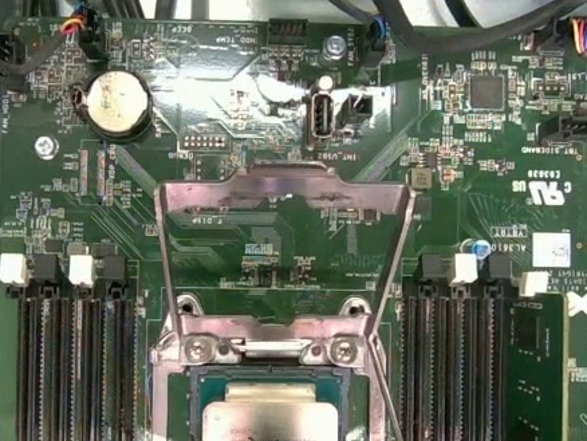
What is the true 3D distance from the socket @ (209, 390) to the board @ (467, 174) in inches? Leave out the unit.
4.4
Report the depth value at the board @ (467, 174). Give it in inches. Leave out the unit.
7.3
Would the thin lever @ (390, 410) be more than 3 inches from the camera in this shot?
Yep
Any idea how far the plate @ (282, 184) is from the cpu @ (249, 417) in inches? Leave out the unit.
3.0
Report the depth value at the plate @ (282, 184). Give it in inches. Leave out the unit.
6.9
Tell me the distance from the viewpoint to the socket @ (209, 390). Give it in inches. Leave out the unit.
6.4
